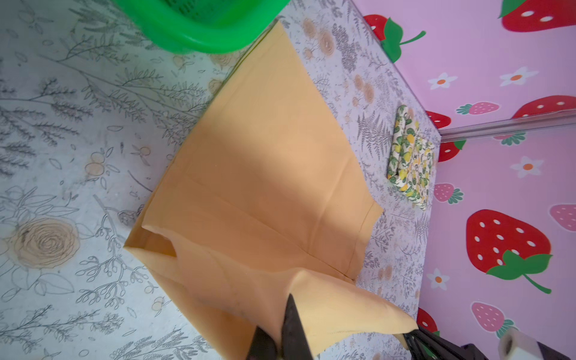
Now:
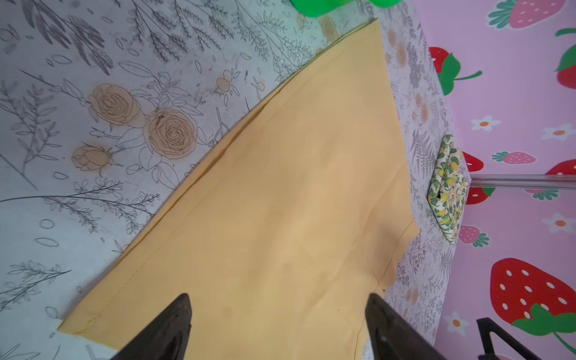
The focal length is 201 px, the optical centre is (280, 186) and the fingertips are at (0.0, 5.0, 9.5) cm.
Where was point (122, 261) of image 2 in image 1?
out of view
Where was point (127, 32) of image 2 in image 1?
out of view
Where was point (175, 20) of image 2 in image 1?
[6, 127]
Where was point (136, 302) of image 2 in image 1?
out of view
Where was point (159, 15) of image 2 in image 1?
out of view
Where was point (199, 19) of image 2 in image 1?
[39, 114]
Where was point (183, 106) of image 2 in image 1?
[50, 211]
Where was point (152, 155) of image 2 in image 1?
[28, 272]
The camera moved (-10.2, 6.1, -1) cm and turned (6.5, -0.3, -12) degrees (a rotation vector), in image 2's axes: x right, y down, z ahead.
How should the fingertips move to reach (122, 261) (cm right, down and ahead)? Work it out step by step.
In image 1: out of view, so can't triangulate
Depth by eye: about 15.3 cm
Right of the camera: about -12.0 cm
Down from the camera: about 5.3 cm
Offset = (right, down, depth) - fingertips = (-12.0, 5.3, 15.3) - (0.0, 5.0, 9.5) = (-12.0, 0.3, 5.8) cm
If I closed now, would that point be between the fingertips? no
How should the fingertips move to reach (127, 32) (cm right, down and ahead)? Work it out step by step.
In image 1: out of view, so can't triangulate
Depth by eye: about 14.6 cm
Right of the camera: about -11.1 cm
Down from the camera: about -10.5 cm
Offset = (right, down, depth) - fingertips = (-11.1, -10.5, 14.6) - (0.0, 5.0, 9.5) = (-11.1, -15.5, 5.1) cm
If I closed now, would that point be between the fingertips? no
